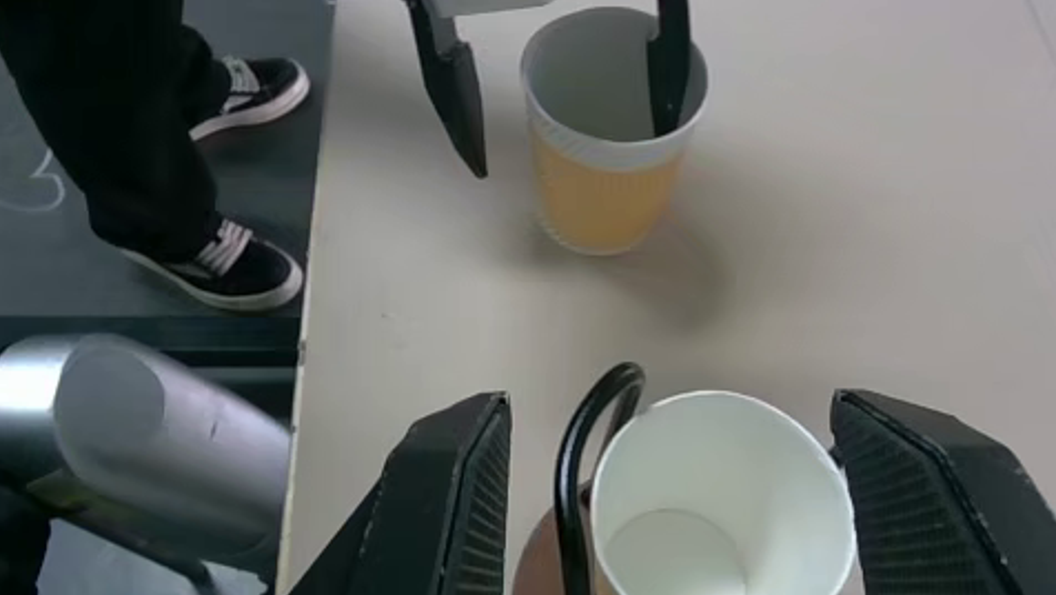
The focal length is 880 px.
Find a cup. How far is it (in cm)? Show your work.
Location: (606, 174)
Endpoints: (605, 7), (636, 245)
Apparent size = √((636 - 605)² + (245 - 7)²) = 240 px
Real size ≈ 10.1 cm
Distance = focal length · real size / apparent size = 880 · 10.1 / 240 = 37.0 cm
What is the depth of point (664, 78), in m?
0.322
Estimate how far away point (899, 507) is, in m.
0.083
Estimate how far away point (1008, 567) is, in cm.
6.6
